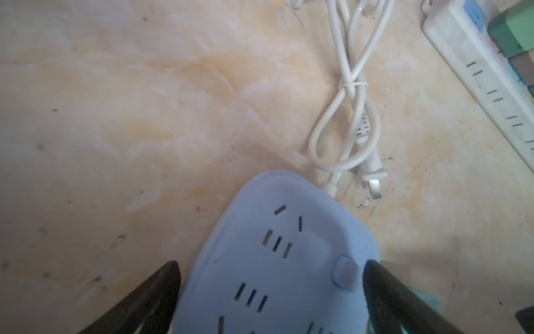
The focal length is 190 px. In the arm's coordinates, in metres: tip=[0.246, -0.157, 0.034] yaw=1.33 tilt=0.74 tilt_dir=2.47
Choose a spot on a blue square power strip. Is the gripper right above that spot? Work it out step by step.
Blue square power strip: pixel (277, 259)
Spot straight below the gripper: (270, 271)
Gap right in the image: about 0.000 m
Gap up in the image: about 0.007 m
Image right, in the arm's axes = (cos(yaw), sin(yaw)) = (cos(1.33), sin(1.33)) = (0.238, 0.971)
Image up, in the arm's axes = (-sin(yaw), cos(yaw)) = (-0.971, 0.238)
Move = gap right * image right + gap up * image up = 0.000 * (0.238, 0.971) + 0.007 * (-0.971, 0.238) = (-0.007, 0.002) m
New position = tip + move = (0.246, -0.157) + (-0.007, 0.002) = (0.239, -0.155) m
Length of the move = sqrt((-0.007)^2 + 0.002^2) = 0.007 m
Lined up (within 0.02 m)? 0.007 < 0.02, so yes
